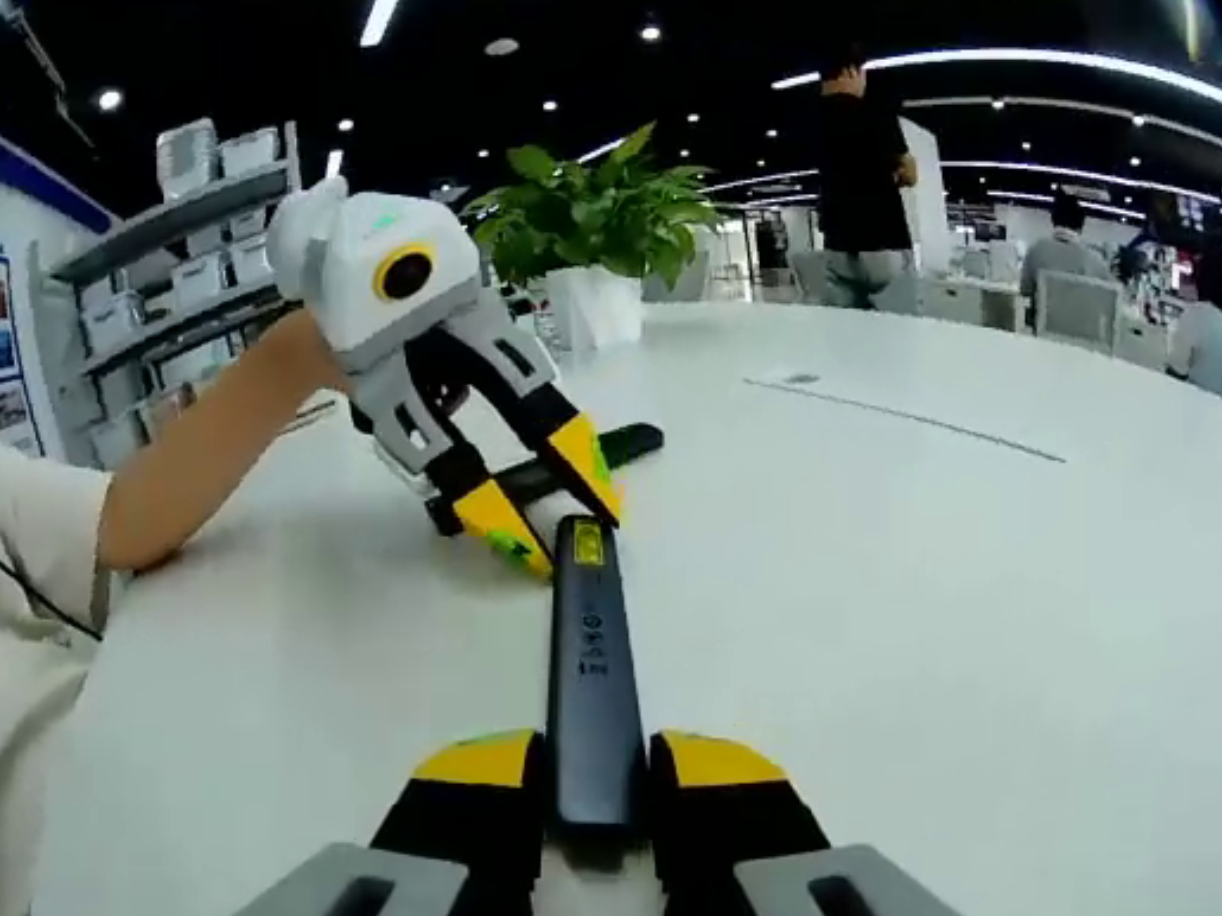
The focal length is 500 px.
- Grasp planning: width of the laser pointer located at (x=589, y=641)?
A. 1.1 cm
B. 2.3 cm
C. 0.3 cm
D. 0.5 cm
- B
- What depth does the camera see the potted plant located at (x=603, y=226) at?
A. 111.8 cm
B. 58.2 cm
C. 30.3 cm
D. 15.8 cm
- B
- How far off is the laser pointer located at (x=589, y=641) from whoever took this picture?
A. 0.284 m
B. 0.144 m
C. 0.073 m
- B
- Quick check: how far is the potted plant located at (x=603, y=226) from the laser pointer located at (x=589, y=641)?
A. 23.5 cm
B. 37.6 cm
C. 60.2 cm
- C
